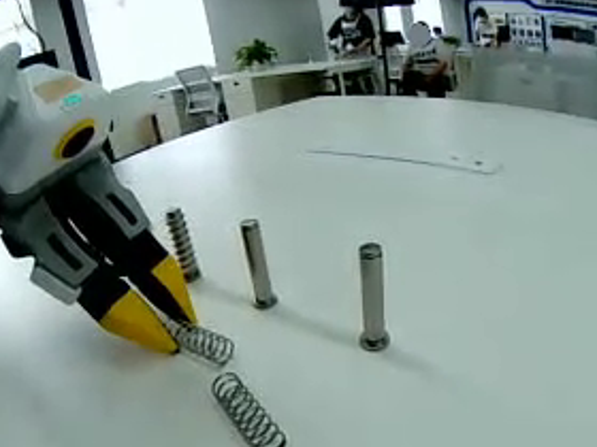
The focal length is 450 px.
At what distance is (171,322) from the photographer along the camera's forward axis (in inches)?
10.65

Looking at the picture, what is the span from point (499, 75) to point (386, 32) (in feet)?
9.887

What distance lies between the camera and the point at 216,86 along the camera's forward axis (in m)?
4.358

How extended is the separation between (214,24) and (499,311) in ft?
18.716

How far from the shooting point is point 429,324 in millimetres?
252

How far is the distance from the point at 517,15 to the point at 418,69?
301.4cm

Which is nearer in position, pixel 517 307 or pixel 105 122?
pixel 105 122

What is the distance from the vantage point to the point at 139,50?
183.60 inches

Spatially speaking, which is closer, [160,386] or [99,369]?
[160,386]

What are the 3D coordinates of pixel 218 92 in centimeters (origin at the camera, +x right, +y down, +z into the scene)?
(-76.5, -134.0, 434.4)

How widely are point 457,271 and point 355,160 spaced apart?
0.327 meters

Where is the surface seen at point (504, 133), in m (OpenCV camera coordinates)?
(0.350, -0.173, 0.715)

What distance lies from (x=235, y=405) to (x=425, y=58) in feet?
15.314

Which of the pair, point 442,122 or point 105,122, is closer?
point 105,122

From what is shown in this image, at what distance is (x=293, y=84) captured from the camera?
4270 mm

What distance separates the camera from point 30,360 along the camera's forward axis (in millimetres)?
269

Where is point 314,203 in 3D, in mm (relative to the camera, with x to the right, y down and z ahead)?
(16, -21, 465)

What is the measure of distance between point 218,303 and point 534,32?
23.332ft

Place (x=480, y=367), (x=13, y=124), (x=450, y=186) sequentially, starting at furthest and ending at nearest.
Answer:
1. (x=450, y=186)
2. (x=480, y=367)
3. (x=13, y=124)

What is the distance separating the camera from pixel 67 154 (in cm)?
21.5

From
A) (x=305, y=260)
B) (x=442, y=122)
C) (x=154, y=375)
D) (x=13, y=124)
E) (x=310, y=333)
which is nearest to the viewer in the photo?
(x=13, y=124)

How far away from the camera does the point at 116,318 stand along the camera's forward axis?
0.767 ft

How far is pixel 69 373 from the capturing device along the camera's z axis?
250mm
